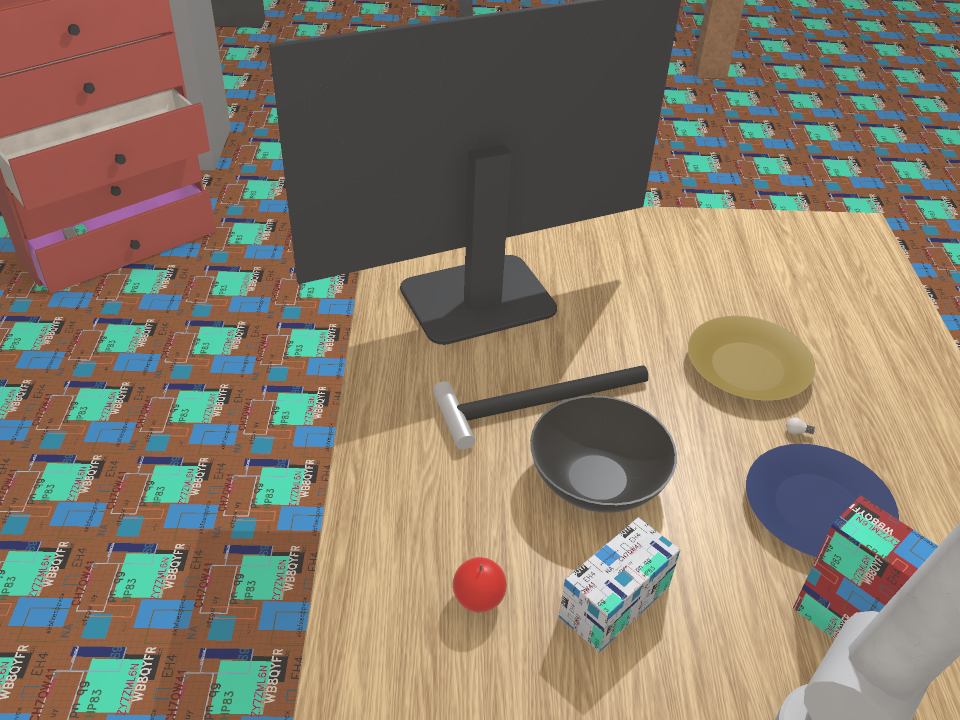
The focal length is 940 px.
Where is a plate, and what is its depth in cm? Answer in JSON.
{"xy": [751, 358], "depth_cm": 144.0}
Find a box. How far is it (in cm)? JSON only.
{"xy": [860, 566], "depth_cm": 100.8}
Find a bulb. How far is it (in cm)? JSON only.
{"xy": [798, 427], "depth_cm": 131.4}
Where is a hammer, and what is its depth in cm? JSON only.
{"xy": [525, 399], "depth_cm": 133.1}
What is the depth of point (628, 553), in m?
1.075
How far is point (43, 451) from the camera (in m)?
2.203
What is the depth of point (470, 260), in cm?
143.0
